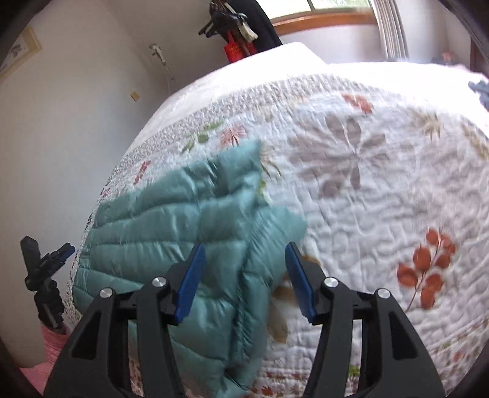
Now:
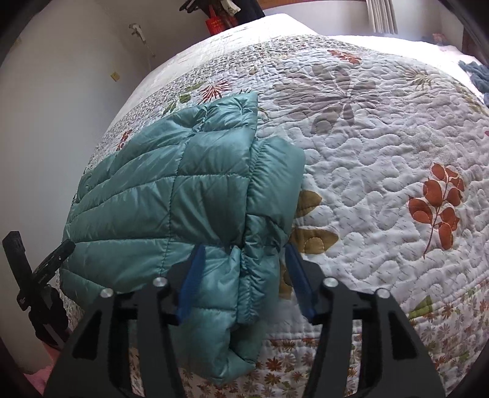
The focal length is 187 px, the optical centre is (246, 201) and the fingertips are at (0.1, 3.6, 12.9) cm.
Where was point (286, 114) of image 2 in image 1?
[297, 174]
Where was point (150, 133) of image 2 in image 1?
[168, 183]
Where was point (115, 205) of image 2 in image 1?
[141, 254]
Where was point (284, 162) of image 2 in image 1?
[283, 232]
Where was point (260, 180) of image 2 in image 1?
[260, 245]
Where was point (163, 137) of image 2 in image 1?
[179, 192]
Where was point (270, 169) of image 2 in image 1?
[270, 237]
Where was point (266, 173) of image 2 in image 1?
[266, 240]
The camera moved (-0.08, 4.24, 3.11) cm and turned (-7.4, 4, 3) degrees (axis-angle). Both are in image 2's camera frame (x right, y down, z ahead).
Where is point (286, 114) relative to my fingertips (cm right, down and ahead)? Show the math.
In image 1: (297, 174)
Lens distortion: too large to triangulate
Depth by eye: about 24.2 cm
Right of the camera: about 5.7 cm
Down from the camera: about -12.3 cm
Offset = (right, down, depth) - fingertips = (5.7, -12.3, 24.2) - (0.1, 3.6, 12.9) = (5.6, -15.9, 11.3) cm
Would the fingertips close on that exact spot? no
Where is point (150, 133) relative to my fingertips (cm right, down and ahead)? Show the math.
In image 1: (168, 183)
Lens distortion: too large to triangulate
Depth by eye: about 23.7 cm
Right of the camera: about -14.0 cm
Down from the camera: about -10.1 cm
Offset = (right, down, depth) - fingertips = (-14.0, -10.1, 23.7) - (0.1, 3.6, 12.9) = (-14.1, -13.7, 10.8) cm
Would the fingertips close on that exact spot? no
